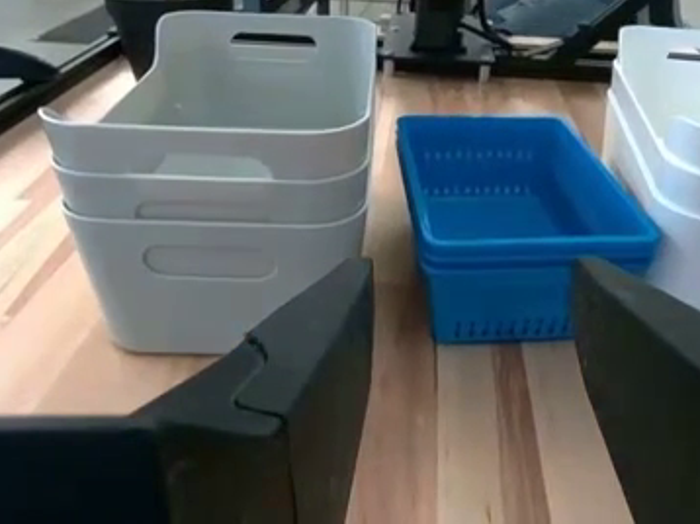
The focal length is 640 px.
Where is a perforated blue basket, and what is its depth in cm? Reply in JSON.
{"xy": [521, 204], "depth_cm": 45.9}
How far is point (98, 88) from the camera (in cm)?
61.8
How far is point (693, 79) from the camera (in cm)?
45.4
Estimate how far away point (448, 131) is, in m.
0.437
